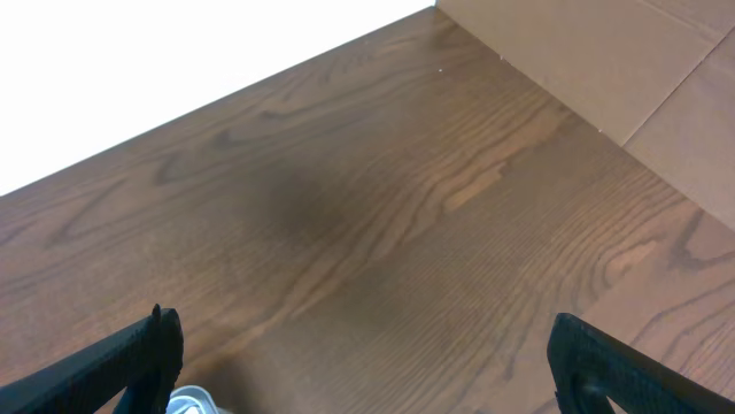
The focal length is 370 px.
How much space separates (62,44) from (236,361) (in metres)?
0.390

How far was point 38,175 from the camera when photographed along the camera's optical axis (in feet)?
1.600

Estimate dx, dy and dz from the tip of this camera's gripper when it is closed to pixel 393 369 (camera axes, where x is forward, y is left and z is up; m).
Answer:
(0.285, -0.030, -0.133)

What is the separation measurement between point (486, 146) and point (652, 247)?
24.0 centimetres

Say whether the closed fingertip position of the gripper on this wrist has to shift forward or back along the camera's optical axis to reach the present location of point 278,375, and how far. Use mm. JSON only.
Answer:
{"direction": "forward", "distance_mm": 281}

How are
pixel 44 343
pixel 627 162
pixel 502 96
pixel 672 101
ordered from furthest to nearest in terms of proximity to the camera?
pixel 502 96 > pixel 627 162 > pixel 672 101 > pixel 44 343

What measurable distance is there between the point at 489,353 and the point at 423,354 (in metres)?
0.070

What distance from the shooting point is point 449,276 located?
0.432 metres

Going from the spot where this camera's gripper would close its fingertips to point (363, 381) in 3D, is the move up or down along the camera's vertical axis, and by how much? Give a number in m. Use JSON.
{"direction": "down", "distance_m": 0.142}

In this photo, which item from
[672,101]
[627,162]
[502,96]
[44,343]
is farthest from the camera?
[502,96]

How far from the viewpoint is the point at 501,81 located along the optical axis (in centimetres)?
60.5

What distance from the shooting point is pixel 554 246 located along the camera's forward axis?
0.454 meters

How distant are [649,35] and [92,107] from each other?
27.13 inches

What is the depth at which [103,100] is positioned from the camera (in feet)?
1.541

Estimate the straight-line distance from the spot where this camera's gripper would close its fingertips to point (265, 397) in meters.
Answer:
0.326

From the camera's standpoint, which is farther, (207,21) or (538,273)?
(207,21)

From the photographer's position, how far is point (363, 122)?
0.553 metres

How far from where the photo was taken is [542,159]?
20.59 inches

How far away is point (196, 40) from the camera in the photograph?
48.9 centimetres

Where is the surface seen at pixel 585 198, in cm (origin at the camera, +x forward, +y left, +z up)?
(49.1, -29.3, 1.0)

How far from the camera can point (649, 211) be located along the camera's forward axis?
18.95 inches

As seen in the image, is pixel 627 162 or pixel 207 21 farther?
pixel 627 162

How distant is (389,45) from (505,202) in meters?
0.348

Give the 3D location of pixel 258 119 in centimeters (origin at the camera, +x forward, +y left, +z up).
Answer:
(55.1, 15.6, 12.8)

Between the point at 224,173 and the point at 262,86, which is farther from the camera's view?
the point at 262,86

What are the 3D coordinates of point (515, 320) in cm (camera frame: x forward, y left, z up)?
(40.7, -16.6, -12.6)

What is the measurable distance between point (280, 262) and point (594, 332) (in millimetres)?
388
